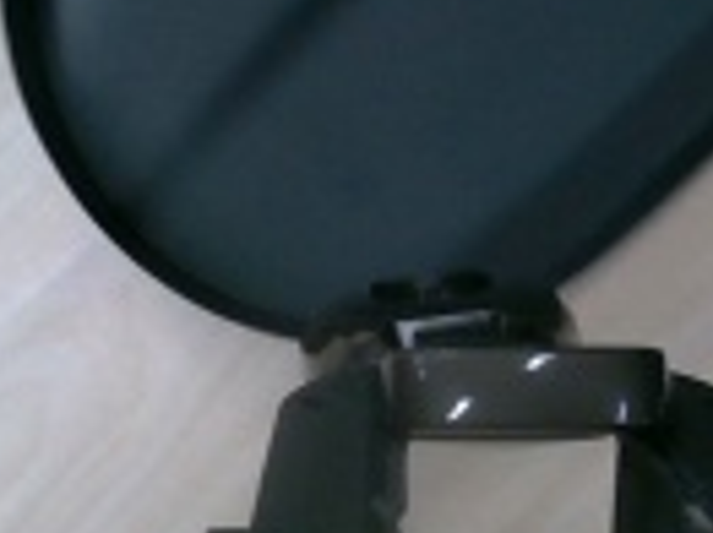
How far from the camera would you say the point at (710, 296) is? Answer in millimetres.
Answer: 283 mm
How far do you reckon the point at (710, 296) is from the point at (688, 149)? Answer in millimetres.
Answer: 36 mm
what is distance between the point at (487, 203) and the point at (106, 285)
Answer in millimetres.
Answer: 93 mm
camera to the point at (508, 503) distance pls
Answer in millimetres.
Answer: 286 mm
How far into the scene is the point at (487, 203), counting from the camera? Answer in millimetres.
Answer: 282 mm
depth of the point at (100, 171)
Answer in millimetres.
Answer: 281 mm
